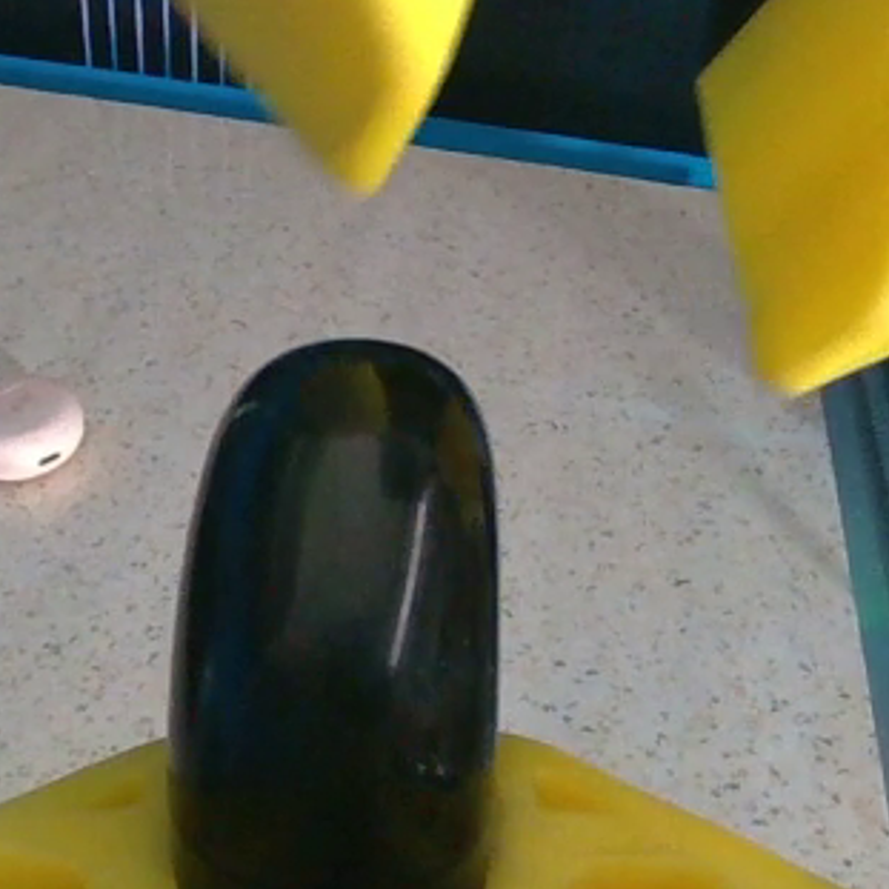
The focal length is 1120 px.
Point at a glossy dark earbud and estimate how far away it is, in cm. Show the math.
Position in the image: (333, 681)
Opposite edges: (172, 693), (495, 693)
Span in pixels = 495 - 172 = 323 px
Physical span: about 1.9 cm
Depth = focal length * physical span / span in pixels = 1120 * 1.9 / 323 = 6.6 cm
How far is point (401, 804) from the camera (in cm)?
6.0
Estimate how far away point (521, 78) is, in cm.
66.4
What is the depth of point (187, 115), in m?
0.660
